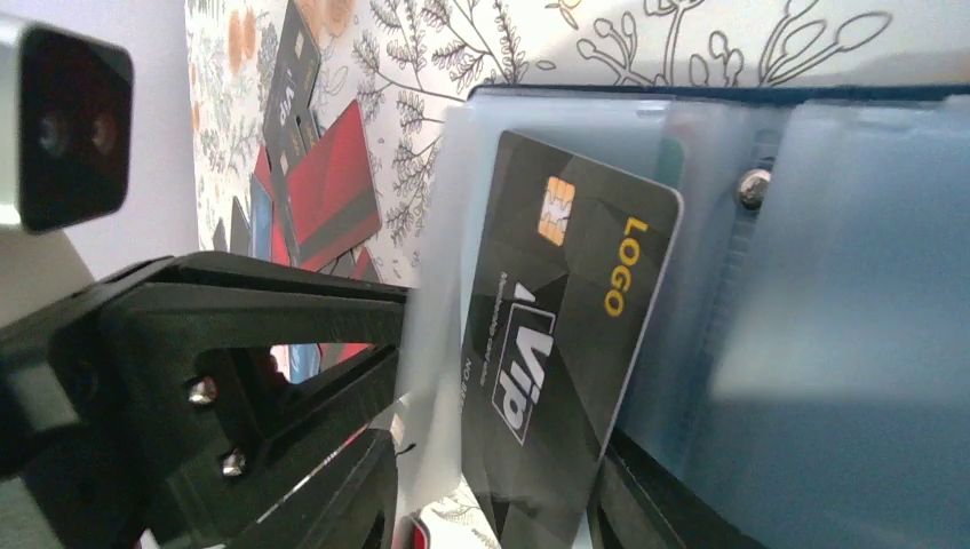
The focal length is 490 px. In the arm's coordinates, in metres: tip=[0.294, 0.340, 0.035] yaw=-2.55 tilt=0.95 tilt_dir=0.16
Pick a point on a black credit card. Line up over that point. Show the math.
Black credit card: pixel (580, 217)
Spot straight below the gripper: (534, 440)
Error right in the image: about 0.012 m
Error up in the image: about 0.045 m
Image right, in the arm's axes = (cos(yaw), sin(yaw)) = (cos(-2.55), sin(-2.55)) = (-0.830, -0.558)
Image up, in the arm's axes = (-sin(yaw), cos(yaw)) = (0.558, -0.830)
Move = error right * image right + error up * image up = 0.012 * (-0.830, -0.558) + 0.045 * (0.558, -0.830) = (0.015, -0.044) m
New position = tip + move = (0.294, 0.340) + (0.015, -0.044) = (0.309, 0.296) m
Distance to move = sqrt(0.015^2 + (-0.044)^2) = 0.046 m
Lined up already (within 0.02 m)? 0.046 >= 0.02, so no
